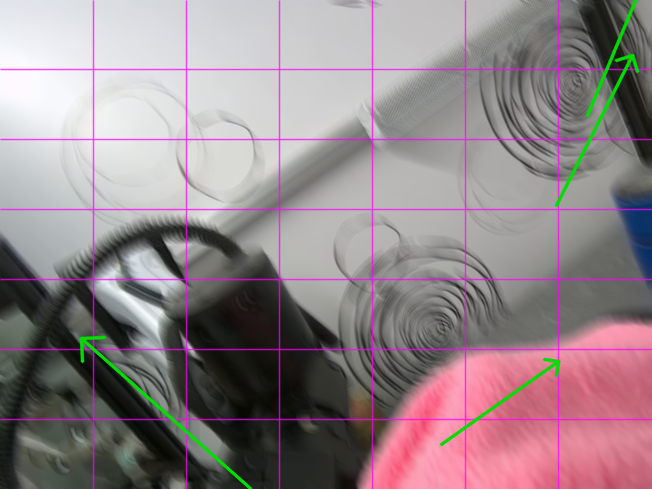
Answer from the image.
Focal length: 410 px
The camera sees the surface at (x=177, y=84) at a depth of seventy-one centimetres.
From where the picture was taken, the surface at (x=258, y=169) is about seventy-two centimetres away.
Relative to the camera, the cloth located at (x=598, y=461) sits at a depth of five centimetres.
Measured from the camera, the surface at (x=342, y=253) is seventy-three centimetres away.
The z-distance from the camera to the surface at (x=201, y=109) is seventy-one centimetres.
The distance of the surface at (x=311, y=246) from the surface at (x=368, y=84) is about twenty-seven centimetres.
